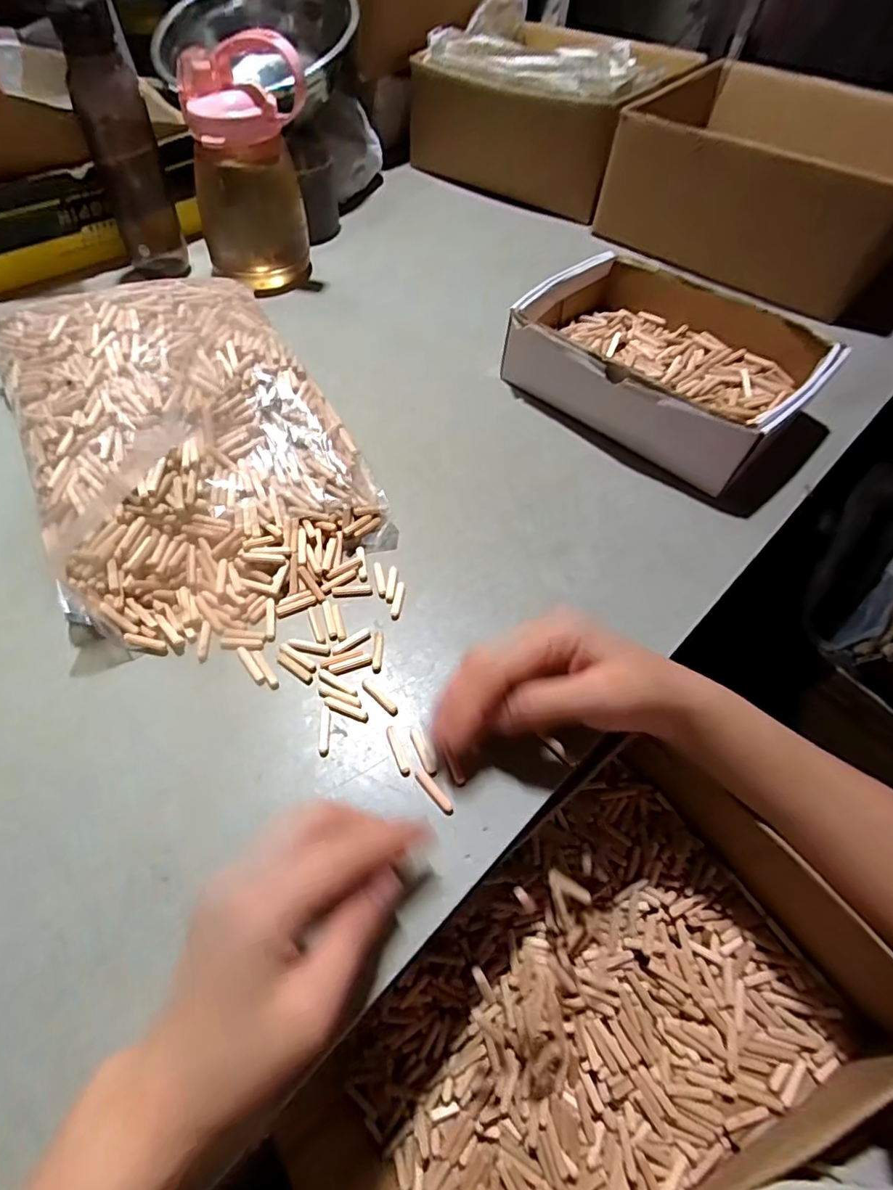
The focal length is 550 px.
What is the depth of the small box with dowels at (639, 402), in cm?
51.7
